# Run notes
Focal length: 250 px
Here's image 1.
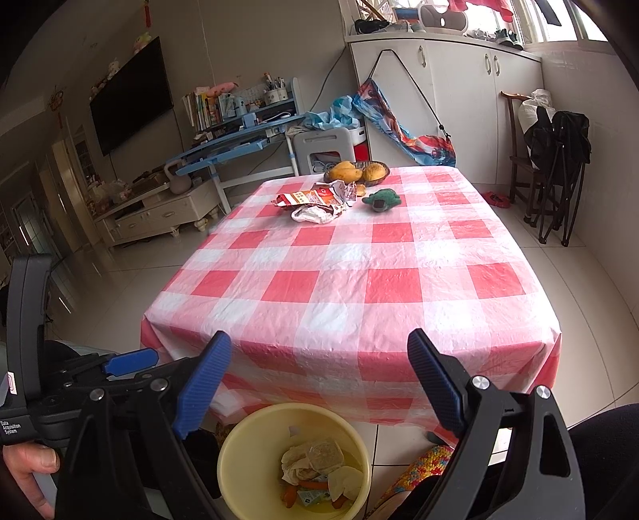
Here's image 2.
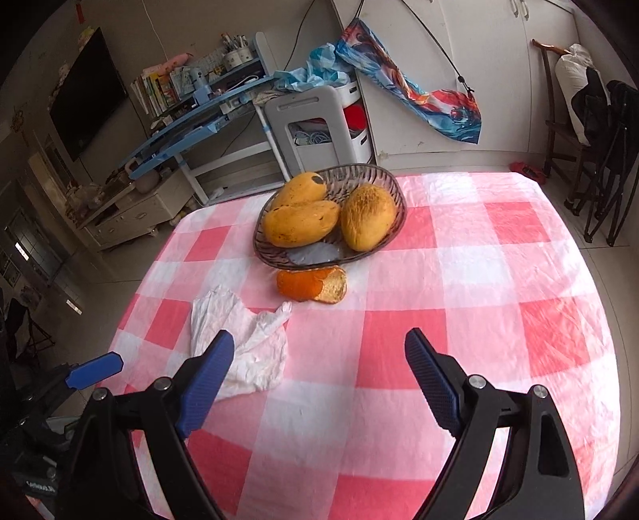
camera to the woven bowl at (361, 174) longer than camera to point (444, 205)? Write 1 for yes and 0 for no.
1
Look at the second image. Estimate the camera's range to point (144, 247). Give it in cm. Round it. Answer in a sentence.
The z-distance from the camera to point (144, 247) is 140 centimetres.
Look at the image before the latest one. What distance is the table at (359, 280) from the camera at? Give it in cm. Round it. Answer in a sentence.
The camera sees the table at (359, 280) at a depth of 26 centimetres.
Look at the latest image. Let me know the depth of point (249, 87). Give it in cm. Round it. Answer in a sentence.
Relative to the camera, point (249, 87) sits at a depth of 67 centimetres.
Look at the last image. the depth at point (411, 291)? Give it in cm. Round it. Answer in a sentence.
In camera coordinates, point (411, 291) has a depth of 16 centimetres.
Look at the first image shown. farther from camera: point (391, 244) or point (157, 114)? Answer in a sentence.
Of point (391, 244) and point (157, 114), the one farther from the camera is point (157, 114).
